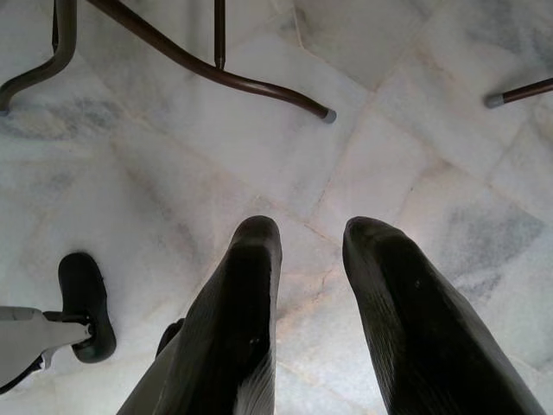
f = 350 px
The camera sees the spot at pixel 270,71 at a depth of 70.5 cm.
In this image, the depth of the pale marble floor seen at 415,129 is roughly 70.1 cm.
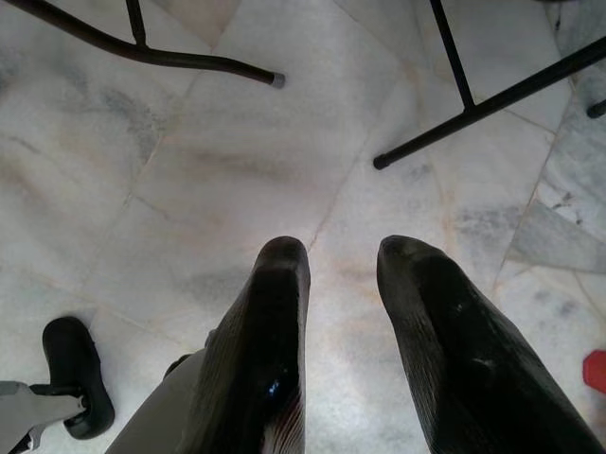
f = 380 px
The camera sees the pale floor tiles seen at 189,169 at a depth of 67.6 cm.
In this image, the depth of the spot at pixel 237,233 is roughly 67.1 cm.
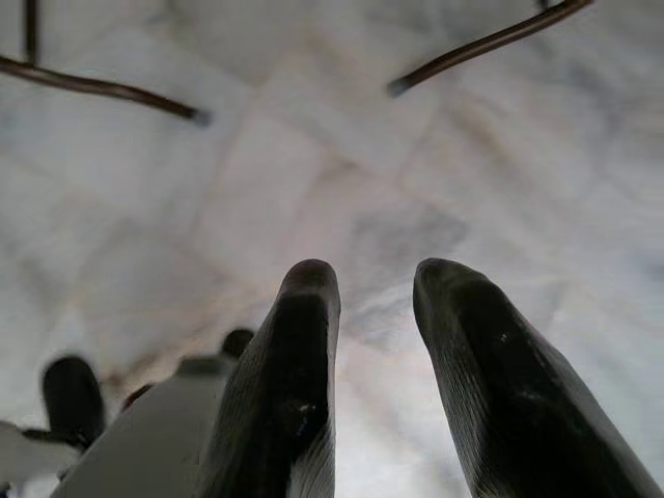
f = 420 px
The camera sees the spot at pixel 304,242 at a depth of 67.7 cm.
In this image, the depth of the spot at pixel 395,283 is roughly 67.4 cm.
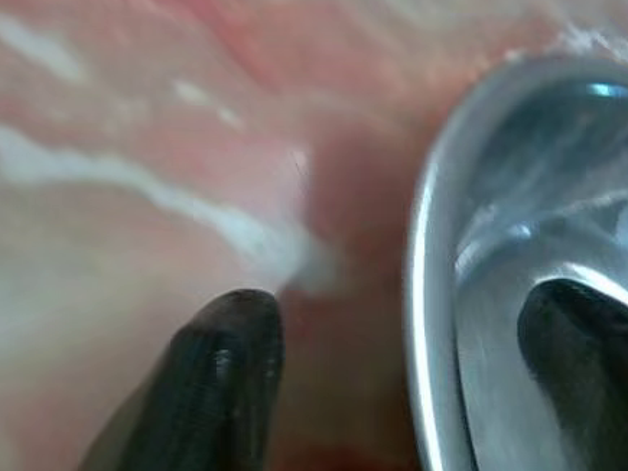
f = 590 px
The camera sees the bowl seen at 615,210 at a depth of 16.9 cm.
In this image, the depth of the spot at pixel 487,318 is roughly 14.1 cm.
